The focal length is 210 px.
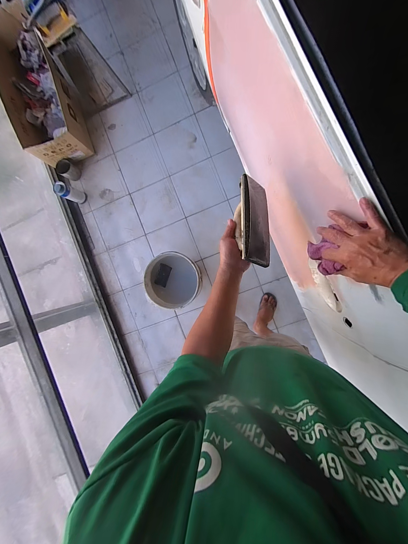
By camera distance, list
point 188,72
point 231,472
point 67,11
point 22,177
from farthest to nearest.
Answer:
point 22,177
point 188,72
point 67,11
point 231,472

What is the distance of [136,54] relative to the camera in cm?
144.7

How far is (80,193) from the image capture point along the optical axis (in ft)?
5.019

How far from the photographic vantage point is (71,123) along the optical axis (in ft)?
4.221

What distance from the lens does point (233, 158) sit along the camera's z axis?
4.411 ft

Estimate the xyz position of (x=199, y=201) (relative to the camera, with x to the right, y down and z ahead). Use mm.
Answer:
(-33, -475, 1428)

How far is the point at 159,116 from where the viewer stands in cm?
144.8

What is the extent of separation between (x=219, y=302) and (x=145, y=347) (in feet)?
4.275

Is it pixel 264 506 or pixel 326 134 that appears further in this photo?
pixel 326 134

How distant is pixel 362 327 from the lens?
0.495 m

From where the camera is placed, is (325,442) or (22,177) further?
(22,177)

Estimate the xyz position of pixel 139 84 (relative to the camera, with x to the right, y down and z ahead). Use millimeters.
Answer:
(-444, -1289, 1449)

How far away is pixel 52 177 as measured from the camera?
4.970 feet

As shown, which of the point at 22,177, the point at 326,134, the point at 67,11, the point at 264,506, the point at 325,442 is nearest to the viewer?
the point at 264,506

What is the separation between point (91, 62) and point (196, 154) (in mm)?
896

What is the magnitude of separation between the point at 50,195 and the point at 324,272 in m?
1.914

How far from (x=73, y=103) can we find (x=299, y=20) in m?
1.505

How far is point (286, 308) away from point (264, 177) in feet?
3.137

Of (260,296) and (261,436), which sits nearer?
(261,436)

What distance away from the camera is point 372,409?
34.2 cm

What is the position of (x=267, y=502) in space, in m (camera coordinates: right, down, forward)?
(0.047, 0.169, 0.154)

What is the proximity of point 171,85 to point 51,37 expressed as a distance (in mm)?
679

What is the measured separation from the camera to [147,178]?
1495 millimetres
